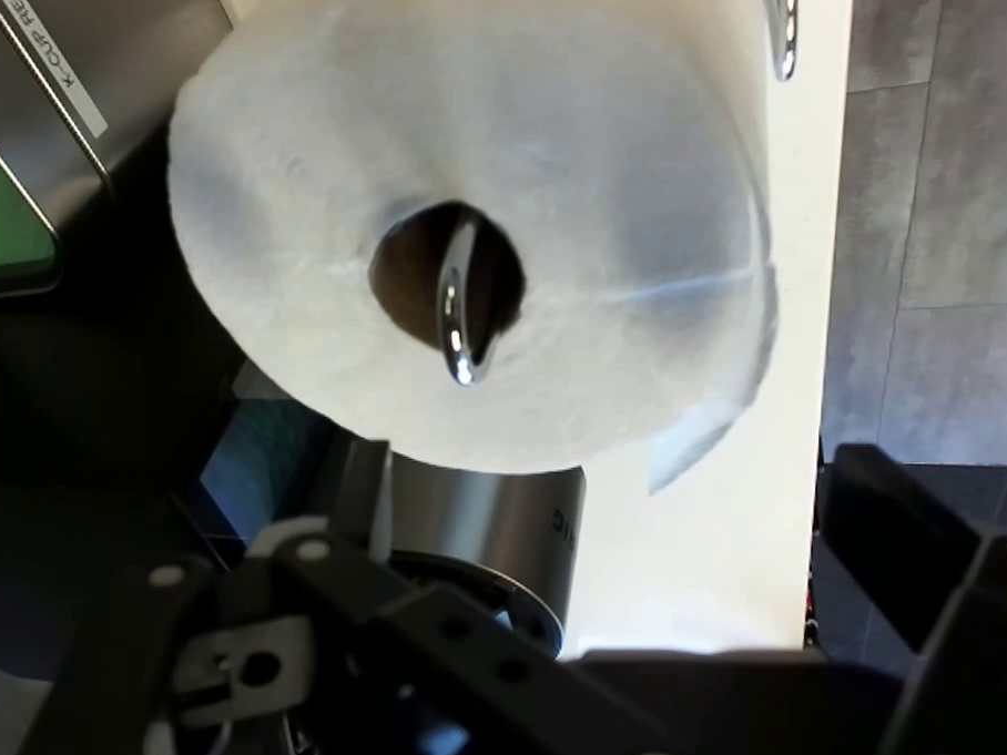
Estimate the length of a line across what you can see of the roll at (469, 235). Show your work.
True size ≈ 14.2 cm
Edge pixels: (177, 235), (768, 235)
Size in pixels = 768 − 177 = 591 px
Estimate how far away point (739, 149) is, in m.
0.157
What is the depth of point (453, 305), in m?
0.171
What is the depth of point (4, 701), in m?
0.633
